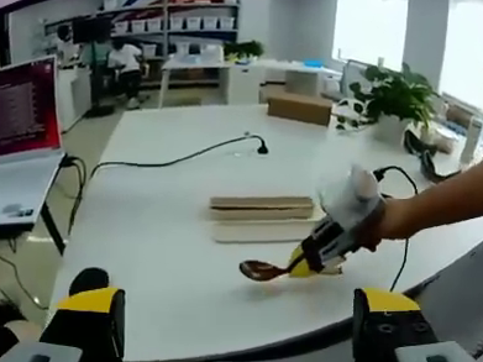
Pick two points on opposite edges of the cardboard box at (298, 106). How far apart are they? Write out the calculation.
Actual size ≈ 28.8 cm
Endpoints: (269, 101), (329, 113)
Size in the image = √((329 − 269)² + (113 − 101)²) = 61 px
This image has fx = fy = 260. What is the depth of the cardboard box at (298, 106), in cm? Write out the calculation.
Depth = focal length × actual size / size in the image = 260 × 28.8 / 61 = 122.8 cm
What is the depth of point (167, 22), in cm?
487.7
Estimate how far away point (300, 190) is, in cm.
66.8
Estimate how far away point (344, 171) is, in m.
0.780
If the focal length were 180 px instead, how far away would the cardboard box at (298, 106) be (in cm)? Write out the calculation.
Depth = focal length × actual size / size in the image = 180 × 28.8 / 61 = 85.0 cm
